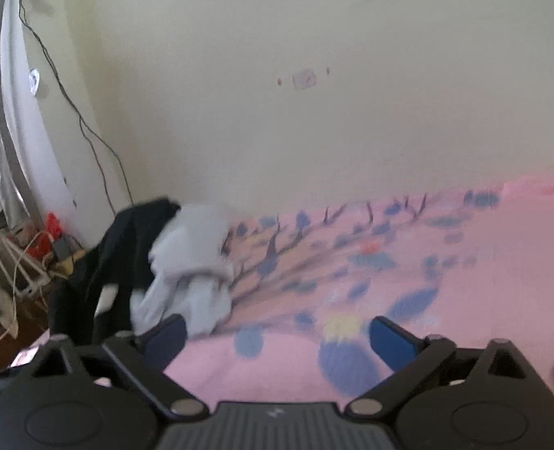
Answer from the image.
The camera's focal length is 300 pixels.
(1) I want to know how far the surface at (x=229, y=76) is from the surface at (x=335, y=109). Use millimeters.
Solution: 185
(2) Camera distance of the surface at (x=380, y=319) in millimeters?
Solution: 125
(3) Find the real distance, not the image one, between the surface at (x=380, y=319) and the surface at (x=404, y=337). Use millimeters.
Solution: 24
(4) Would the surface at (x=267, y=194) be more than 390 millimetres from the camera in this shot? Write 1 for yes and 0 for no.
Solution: 1
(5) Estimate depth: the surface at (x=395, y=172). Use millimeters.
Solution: 399
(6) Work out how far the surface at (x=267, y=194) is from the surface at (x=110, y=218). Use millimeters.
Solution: 458
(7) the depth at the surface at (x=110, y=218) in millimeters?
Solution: 710
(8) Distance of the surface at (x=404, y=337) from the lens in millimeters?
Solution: 102
